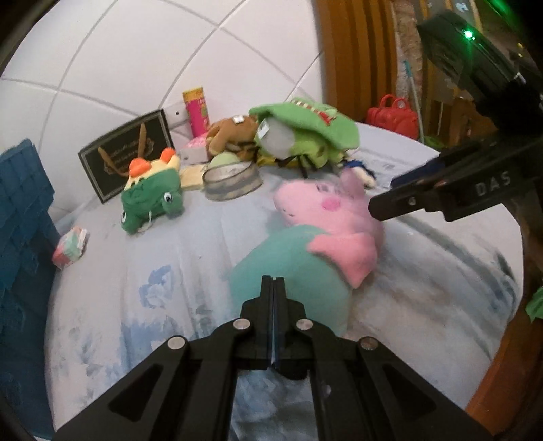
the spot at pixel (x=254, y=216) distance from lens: 321 millimeters
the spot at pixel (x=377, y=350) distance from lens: 59 millimeters
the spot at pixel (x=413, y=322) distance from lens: 163 millimeters
